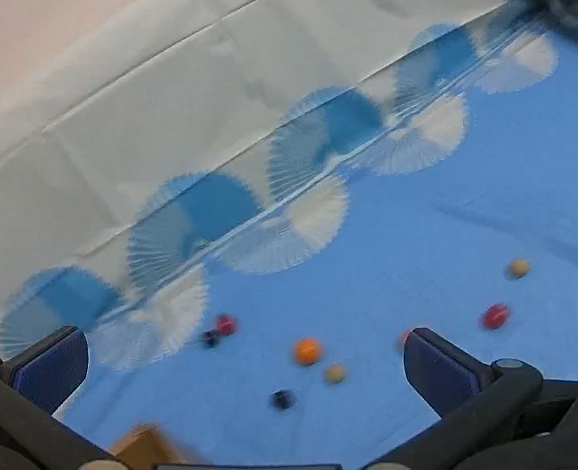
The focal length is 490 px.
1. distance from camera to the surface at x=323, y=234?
I'd estimate 0.838 metres.
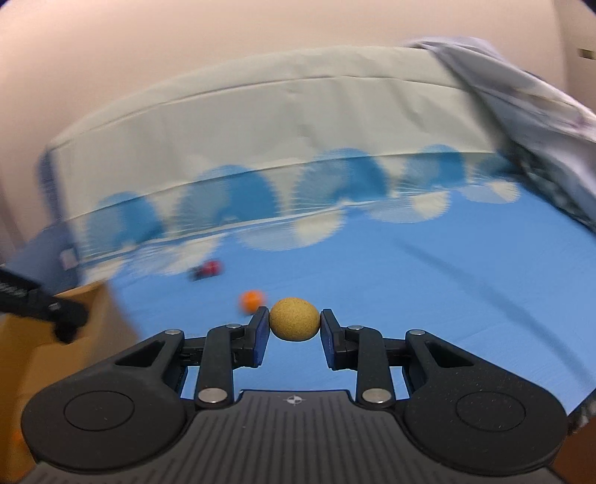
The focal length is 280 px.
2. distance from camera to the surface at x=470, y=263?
I'd estimate 0.449 metres.
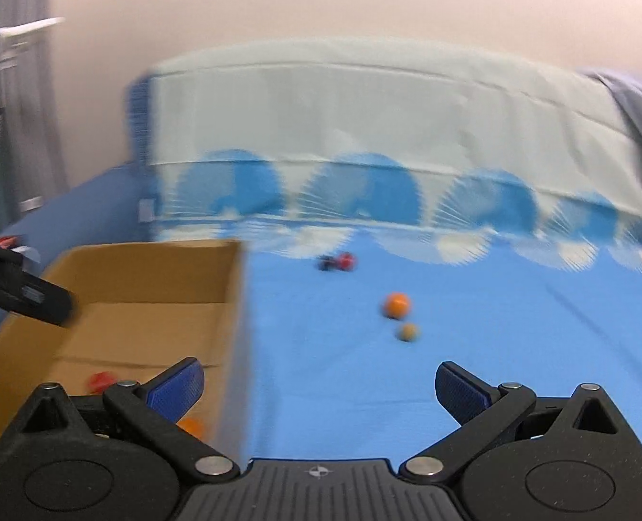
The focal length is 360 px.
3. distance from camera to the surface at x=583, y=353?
I'd estimate 0.432 metres.
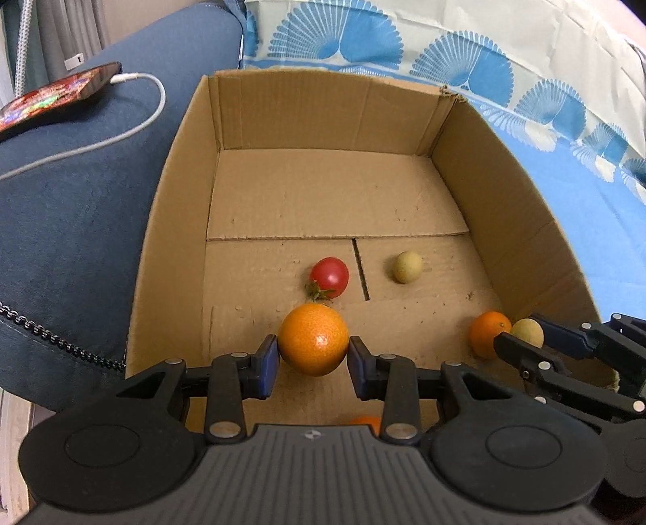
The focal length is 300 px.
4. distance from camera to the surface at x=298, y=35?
I'd estimate 0.462 metres.
